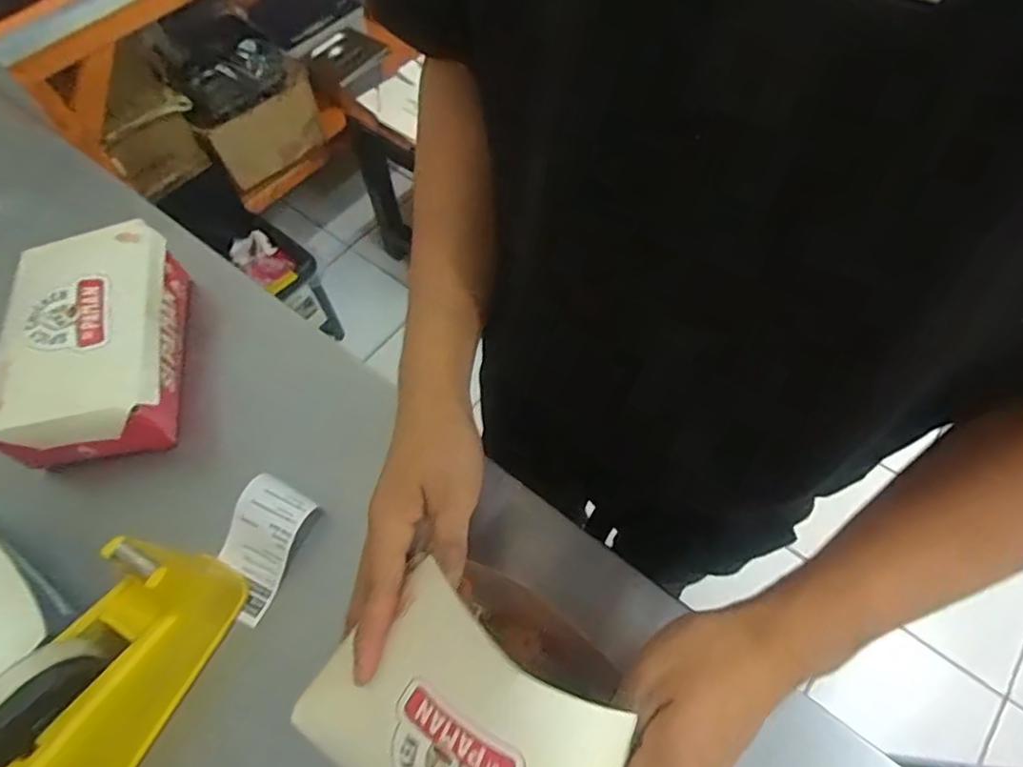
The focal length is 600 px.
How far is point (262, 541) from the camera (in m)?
0.42
